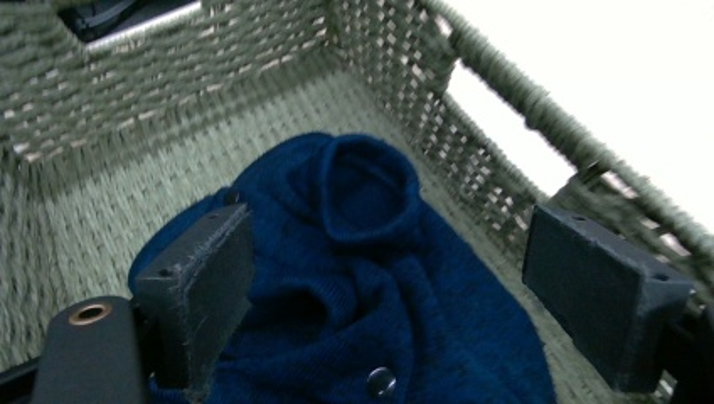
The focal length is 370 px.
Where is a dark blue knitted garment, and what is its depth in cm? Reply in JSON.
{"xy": [371, 287], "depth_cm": 17.2}
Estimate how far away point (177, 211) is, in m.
0.250
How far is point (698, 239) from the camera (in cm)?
11.7
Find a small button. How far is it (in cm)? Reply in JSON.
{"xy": [381, 381], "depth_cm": 15.4}
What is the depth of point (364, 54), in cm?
26.7
